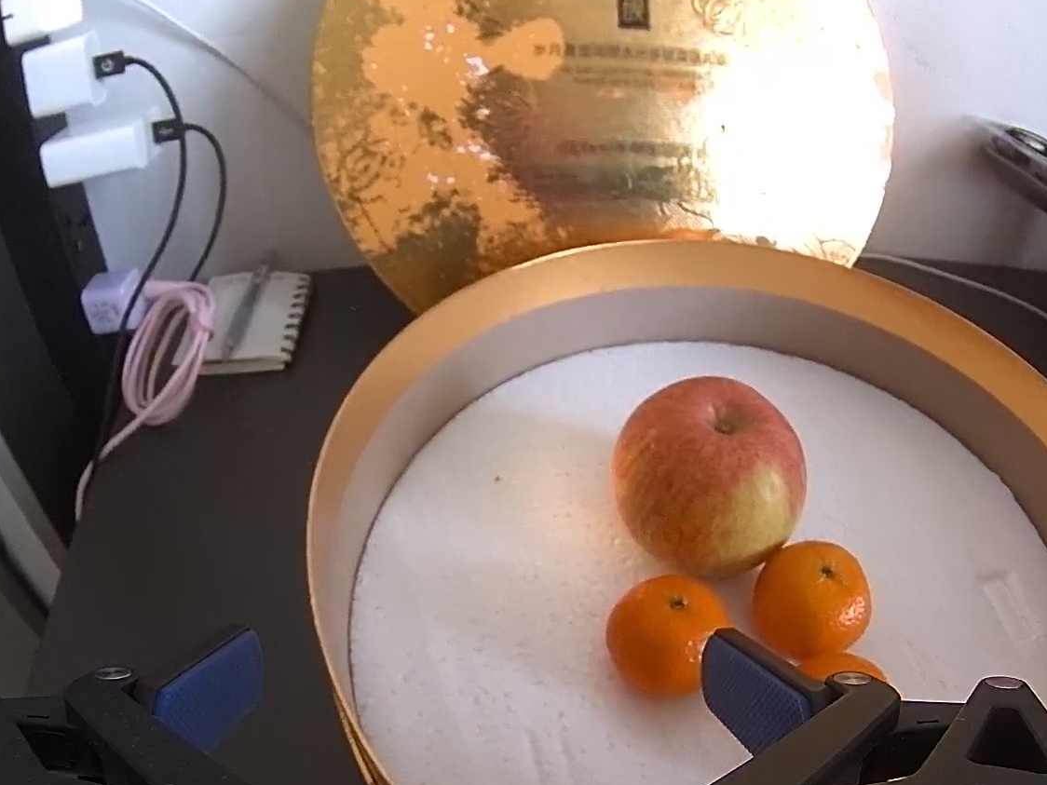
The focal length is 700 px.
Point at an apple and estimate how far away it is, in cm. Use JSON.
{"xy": [708, 462], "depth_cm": 23.3}
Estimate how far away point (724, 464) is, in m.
0.23
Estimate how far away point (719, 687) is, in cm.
12.8
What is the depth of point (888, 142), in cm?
34.9
